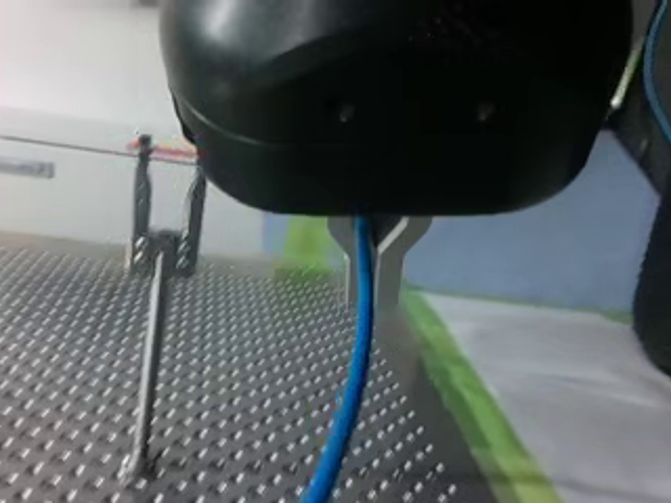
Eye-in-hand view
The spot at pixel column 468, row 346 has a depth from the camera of 0.585 meters.
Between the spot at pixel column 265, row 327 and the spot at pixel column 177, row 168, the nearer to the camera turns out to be the spot at pixel column 265, row 327.
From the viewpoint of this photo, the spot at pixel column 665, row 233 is 0.692 meters away.
